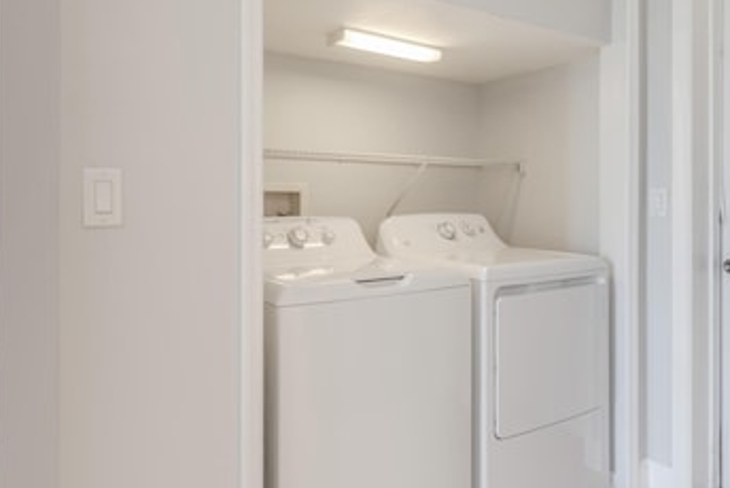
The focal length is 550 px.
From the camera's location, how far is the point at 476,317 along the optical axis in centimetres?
182

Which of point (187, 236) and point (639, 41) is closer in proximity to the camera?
point (187, 236)

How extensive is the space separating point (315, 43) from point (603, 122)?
121 centimetres

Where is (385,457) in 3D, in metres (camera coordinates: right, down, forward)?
(0.05, 0.60, 1.61)

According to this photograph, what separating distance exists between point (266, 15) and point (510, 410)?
5.05 ft

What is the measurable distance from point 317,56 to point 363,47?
320 millimetres

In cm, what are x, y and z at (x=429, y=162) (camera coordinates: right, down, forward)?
(28, -37, 246)

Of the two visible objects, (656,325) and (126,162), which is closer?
(126,162)

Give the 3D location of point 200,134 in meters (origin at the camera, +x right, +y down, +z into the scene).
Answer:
(-0.38, -0.25, 1.25)

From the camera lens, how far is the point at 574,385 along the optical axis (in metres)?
2.06

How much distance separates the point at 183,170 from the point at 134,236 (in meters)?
0.18

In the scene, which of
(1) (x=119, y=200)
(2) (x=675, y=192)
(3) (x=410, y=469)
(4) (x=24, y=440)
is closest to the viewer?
(4) (x=24, y=440)

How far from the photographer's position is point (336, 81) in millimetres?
2385

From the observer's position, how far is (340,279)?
60.8 inches

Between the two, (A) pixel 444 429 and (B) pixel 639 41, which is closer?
(A) pixel 444 429

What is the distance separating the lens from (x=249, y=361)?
1.33 meters

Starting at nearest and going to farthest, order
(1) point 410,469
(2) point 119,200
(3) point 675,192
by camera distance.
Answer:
(2) point 119,200
(1) point 410,469
(3) point 675,192

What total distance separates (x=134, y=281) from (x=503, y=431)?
1278 mm

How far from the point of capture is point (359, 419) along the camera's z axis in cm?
155

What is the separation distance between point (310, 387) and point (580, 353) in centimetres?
111

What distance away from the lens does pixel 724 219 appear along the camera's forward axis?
7.03 ft

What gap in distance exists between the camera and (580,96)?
2.42m

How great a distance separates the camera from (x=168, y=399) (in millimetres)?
1246
